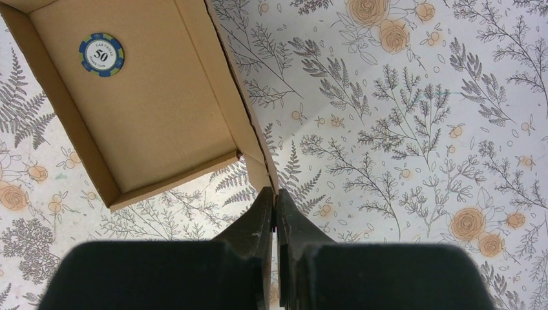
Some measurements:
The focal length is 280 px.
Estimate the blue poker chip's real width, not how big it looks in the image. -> Around 4.1 cm.
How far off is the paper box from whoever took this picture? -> Around 28.0 cm.
